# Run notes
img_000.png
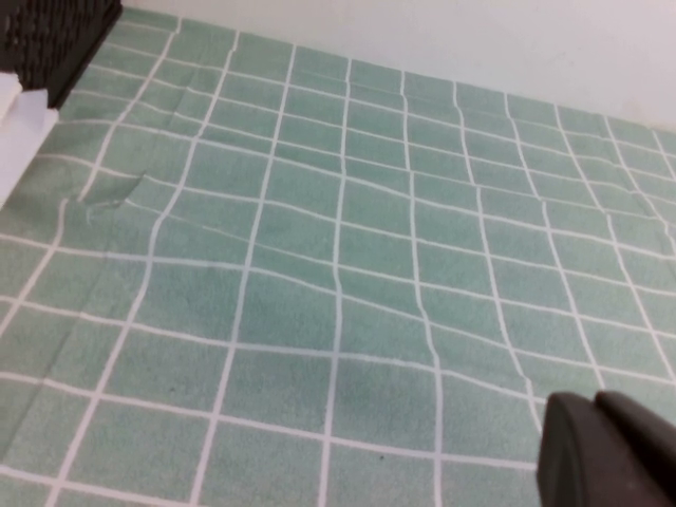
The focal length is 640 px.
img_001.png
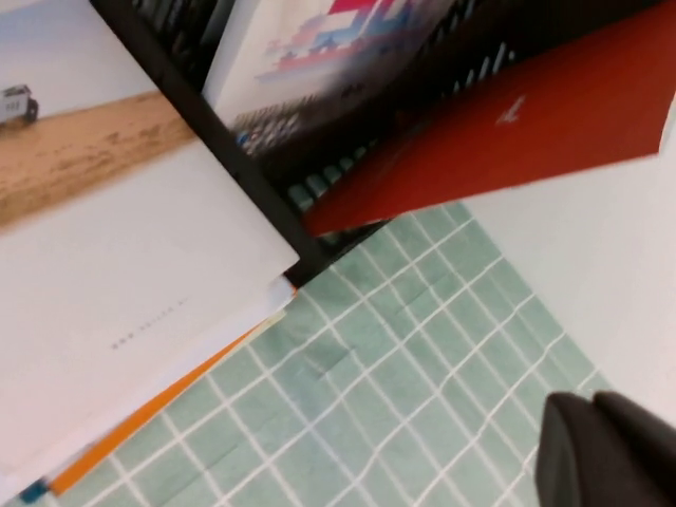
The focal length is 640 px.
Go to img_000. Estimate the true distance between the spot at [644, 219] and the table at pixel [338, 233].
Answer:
Approx. 25.7 cm
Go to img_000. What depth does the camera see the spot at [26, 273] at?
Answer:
Approx. 30.2 cm
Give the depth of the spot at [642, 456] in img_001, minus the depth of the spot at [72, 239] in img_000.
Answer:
-23.2 cm
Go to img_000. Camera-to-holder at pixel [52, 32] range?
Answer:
Approx. 39.1 cm
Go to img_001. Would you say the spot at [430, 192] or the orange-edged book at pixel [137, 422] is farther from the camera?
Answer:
The spot at [430, 192]
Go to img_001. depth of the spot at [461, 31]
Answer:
Approx. 55.4 cm
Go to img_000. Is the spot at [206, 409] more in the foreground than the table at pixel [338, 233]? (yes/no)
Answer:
Yes
